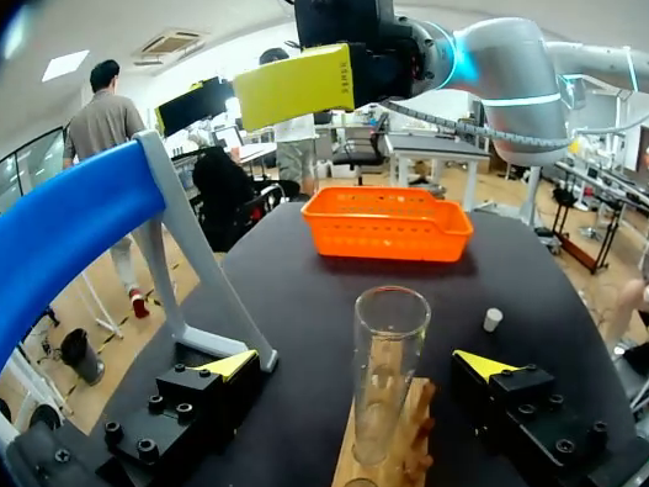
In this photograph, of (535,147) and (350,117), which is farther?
(350,117)

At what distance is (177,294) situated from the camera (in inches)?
66.30

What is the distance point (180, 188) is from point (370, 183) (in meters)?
3.207

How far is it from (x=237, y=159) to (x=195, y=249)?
172.5cm

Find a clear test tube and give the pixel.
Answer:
[384, 369]

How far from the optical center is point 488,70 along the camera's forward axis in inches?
7.41

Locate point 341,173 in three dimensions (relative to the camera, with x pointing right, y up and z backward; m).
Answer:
(0.234, 1.010, -3.667)

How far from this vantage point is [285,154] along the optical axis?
208.0cm

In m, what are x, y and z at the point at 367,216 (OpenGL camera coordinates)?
(0.067, 0.043, -0.408)

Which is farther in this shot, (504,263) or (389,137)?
(389,137)

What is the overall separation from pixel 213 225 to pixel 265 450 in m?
1.216

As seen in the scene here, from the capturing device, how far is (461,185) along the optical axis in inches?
126.51

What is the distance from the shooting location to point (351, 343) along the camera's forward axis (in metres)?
0.308

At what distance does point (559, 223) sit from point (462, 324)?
2975 mm

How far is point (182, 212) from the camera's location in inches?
7.86

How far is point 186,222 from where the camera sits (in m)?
0.203

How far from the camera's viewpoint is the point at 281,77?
0.073m

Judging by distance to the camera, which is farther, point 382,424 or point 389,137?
point 389,137
